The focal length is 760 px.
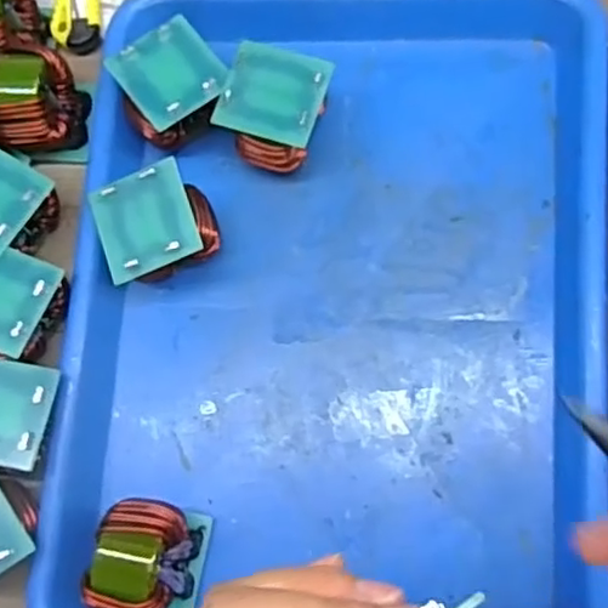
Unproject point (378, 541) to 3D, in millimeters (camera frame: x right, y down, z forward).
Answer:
(34, 108, 342)

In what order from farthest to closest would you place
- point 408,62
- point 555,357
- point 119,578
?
point 408,62 → point 555,357 → point 119,578

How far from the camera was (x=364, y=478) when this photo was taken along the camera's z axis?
0.351 meters

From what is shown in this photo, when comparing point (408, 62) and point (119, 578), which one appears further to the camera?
point (408, 62)

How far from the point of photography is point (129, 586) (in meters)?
0.308

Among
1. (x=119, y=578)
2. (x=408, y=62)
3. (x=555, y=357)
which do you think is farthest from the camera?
(x=408, y=62)

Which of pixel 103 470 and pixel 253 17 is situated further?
pixel 253 17

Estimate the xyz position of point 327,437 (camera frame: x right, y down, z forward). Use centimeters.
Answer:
(1.1, 6.3, 35.8)

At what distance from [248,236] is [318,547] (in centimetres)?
15.6

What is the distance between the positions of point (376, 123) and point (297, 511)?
19.7 centimetres

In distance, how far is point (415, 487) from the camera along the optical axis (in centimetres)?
34.8

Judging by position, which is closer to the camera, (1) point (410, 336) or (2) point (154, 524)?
(2) point (154, 524)

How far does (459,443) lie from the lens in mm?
350

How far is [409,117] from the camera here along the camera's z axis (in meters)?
0.390

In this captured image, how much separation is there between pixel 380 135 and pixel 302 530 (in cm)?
19.9

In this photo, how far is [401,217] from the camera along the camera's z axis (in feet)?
1.246

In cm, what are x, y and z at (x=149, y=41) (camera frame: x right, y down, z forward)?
(-7.3, -12.5, 37.1)

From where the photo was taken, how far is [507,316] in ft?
1.183

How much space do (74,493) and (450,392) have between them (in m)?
0.179

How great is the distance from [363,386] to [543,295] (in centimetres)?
9.6

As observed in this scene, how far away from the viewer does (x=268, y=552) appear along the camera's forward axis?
34.6 centimetres

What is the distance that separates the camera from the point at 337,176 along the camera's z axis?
1.279 ft

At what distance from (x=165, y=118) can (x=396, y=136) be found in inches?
4.52
